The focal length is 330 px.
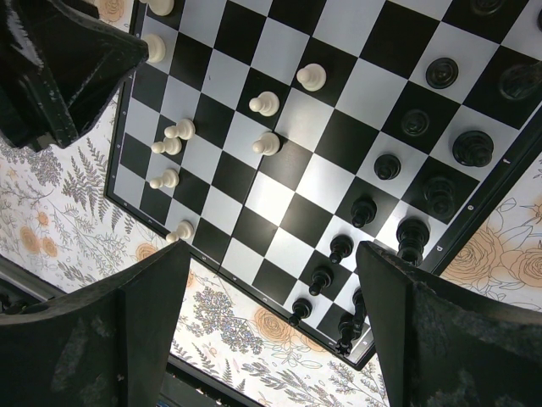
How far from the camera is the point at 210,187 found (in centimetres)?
26.8

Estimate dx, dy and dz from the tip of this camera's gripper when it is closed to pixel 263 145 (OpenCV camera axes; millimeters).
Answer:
(-5, -60, 68)

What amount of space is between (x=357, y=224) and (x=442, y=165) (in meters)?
0.060

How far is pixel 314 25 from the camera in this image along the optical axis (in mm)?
199

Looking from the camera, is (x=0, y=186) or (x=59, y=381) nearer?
(x=59, y=381)

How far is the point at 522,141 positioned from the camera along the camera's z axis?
0.569ft

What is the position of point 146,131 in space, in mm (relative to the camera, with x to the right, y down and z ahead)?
(-107, -64, 278)

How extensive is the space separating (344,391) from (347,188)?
19.4 cm

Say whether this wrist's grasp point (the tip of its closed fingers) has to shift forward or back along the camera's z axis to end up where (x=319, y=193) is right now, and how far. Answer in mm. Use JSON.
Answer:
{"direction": "forward", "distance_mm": 81}

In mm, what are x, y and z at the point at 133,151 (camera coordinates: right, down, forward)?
(-124, -49, 291)

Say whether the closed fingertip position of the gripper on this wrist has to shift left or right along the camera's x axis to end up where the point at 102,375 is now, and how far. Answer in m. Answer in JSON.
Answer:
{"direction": "left", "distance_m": 0.038}

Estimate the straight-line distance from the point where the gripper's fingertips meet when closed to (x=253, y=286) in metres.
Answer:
0.141

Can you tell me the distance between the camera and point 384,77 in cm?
19.1

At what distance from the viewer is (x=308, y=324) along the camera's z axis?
0.270 m

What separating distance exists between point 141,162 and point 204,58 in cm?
11.0

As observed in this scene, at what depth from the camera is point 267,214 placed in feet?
0.831

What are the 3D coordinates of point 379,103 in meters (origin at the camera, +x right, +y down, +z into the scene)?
(0.063, -0.062, 0.197)

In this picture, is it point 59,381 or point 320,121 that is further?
point 320,121

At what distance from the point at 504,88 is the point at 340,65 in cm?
8.7

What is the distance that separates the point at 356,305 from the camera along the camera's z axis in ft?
0.749

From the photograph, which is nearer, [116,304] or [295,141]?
[116,304]

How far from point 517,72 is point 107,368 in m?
0.206

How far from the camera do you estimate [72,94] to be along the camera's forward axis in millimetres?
167

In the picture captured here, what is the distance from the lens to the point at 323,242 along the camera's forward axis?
24.1 cm

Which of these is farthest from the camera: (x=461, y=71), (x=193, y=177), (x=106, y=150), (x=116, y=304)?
(x=106, y=150)

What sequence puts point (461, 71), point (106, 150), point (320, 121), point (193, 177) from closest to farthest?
point (461, 71) → point (320, 121) → point (193, 177) → point (106, 150)

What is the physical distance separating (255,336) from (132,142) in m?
0.213
